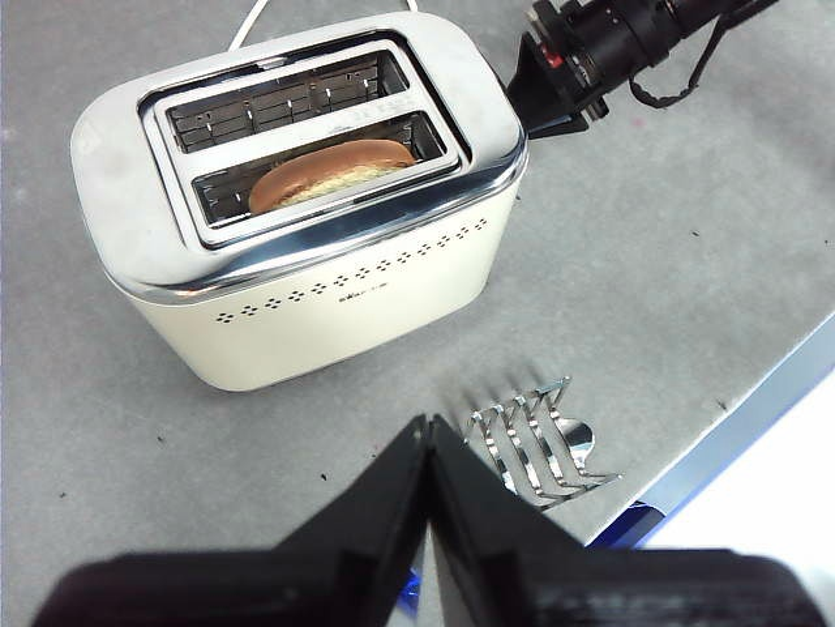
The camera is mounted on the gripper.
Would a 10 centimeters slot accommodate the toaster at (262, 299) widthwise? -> Nope
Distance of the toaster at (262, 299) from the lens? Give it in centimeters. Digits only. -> 32
